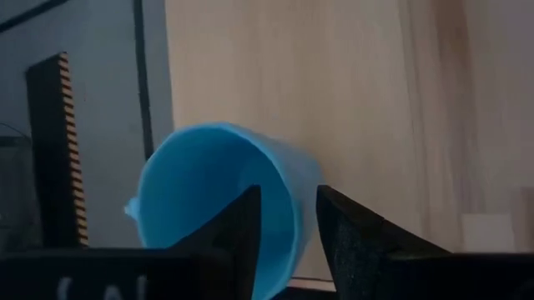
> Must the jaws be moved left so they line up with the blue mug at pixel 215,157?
Yes.
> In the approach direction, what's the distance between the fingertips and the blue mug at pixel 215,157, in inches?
2.5 inches or so.
